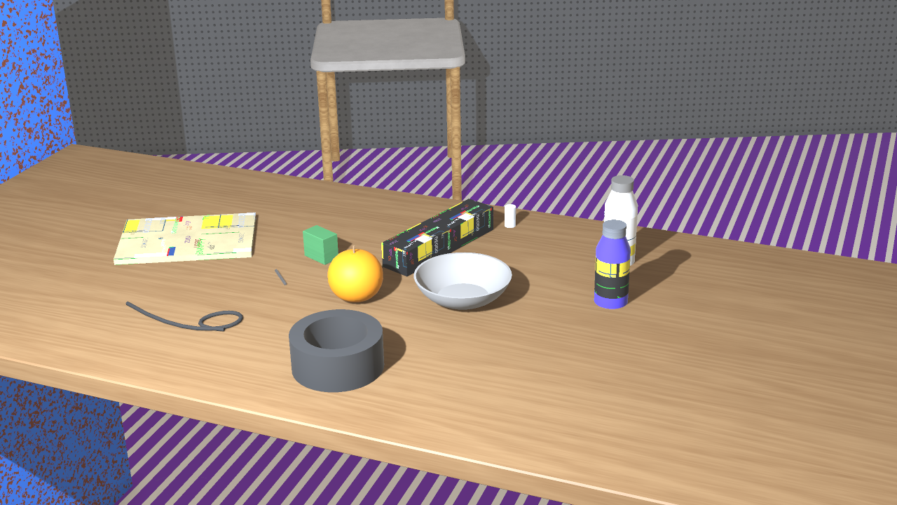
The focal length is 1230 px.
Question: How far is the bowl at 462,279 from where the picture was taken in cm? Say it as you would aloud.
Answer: one hundred sixty-six centimetres

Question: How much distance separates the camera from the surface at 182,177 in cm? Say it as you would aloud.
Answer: two hundred centimetres

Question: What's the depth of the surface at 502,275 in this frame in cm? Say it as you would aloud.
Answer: one hundred sixty-three centimetres

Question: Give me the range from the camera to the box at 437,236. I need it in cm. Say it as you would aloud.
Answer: one hundred seventy-one centimetres

